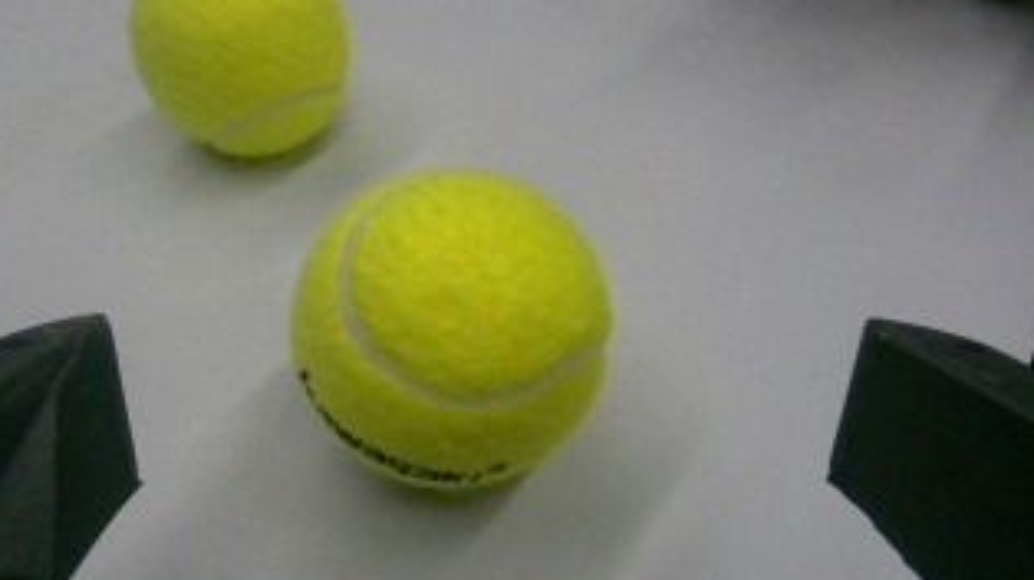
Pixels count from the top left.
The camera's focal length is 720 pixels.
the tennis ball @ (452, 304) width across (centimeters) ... 6.0
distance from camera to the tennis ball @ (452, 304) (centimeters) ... 12.1
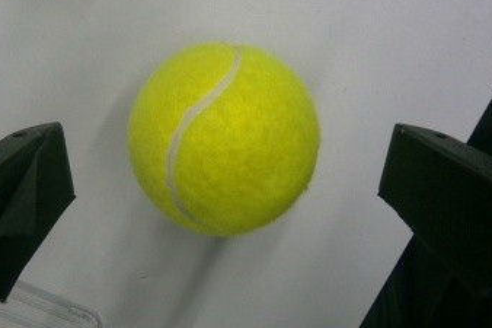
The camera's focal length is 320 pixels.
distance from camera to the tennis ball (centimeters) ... 8.4
